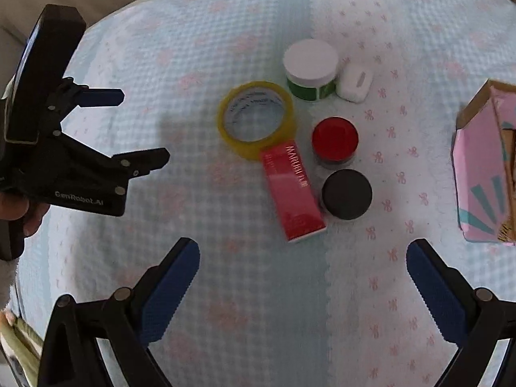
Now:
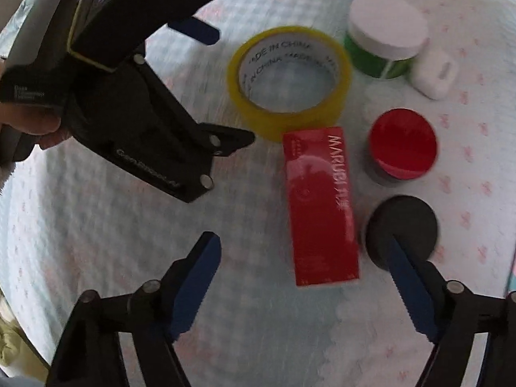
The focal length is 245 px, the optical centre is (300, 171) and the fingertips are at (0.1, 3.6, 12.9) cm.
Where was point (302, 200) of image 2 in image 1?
[279, 190]
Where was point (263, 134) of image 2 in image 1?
[249, 157]
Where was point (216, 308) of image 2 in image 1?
[244, 279]
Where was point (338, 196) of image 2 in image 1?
[300, 183]
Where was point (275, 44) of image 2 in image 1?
[241, 97]
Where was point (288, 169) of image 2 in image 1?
[267, 174]
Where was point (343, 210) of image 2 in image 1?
[305, 192]
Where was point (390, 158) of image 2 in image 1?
[326, 150]
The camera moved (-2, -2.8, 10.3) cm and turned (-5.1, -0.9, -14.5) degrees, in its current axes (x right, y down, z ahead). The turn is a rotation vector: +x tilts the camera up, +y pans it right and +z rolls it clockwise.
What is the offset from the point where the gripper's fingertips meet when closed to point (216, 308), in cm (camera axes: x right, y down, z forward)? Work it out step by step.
In image 1: (244, 279)
Lens distortion: too large to triangulate
Estimated depth ≈ 16.7 cm
Right of the camera ≈ -6.7 cm
Down from the camera ≈ 11.0 cm
From the fingertips = (right, down, depth) - fingertips = (-6.7, 11.0, 16.7) - (0.1, 3.6, 12.9) = (-6.8, 7.4, 3.8) cm
Between the fingers? no
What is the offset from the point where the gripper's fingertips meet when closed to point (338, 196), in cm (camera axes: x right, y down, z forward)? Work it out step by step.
In image 1: (300, 183)
Lens distortion: small
Without the rotation = (300, 183) rotated by (5.1, 0.9, 14.5) degrees = (304, 162)
Disparity in x = 304 - 338 = -34 px
Pixels from centre = 304 - 300 = 4 px
Depth = (focal length * move right - pixels from centre * move ahead) / disparity = (245 * (-2) - 4 * 10.3) / (-34) = (-490 - 41.2) / (-34) = -531.2 / (-34) = 15.6 cm
Right of the camera = (x - centre x) * depth / focal length = (338 - 300) * 15.6 / 245 = 2.4 cm
Down from the camera = (y - centre y) * depth / focal length = (196 - 171) * 15.6 / 245 = 1.6 cm
From the fingertips = (right, down, depth) - fingertips = (2.4, 1.6, 15.6) - (0.1, 3.6, 12.9) = (2.3, -2.0, 2.7) cm
Between the fingers? no
